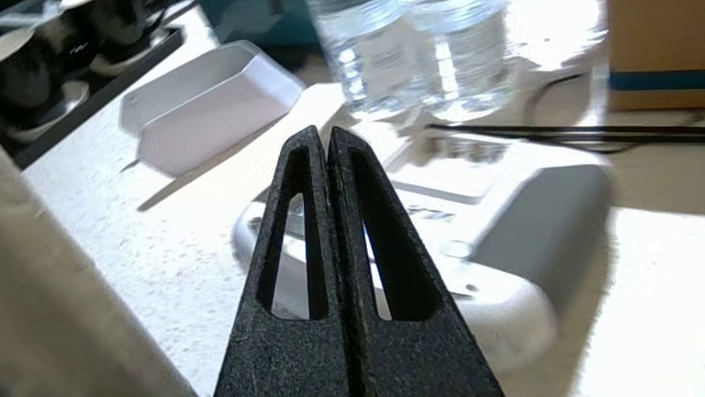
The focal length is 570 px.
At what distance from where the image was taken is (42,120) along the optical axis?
2.149 ft

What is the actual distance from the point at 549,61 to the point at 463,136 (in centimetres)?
11.6

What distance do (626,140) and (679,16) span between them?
0.071 metres

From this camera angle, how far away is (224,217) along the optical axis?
446 millimetres

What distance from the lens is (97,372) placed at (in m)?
0.125

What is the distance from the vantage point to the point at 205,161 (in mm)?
504

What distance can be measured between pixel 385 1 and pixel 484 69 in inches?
3.10

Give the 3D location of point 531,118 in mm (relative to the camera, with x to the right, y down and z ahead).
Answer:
(115, -53, 391)

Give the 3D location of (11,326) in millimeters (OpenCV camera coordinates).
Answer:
(-69, 26, 110)

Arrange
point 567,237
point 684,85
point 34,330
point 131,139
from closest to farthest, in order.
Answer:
1. point 34,330
2. point 567,237
3. point 684,85
4. point 131,139

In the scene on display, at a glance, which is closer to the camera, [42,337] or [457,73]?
[42,337]

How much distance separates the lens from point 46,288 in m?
0.107

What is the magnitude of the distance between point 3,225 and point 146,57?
0.676 metres

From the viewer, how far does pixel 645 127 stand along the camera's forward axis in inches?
13.85

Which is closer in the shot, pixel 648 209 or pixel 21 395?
pixel 21 395

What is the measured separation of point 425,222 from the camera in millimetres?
279

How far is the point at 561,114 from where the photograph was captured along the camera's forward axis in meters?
0.382

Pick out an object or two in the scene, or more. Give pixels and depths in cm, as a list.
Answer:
- white counter [682, 338]: 25.9 cm
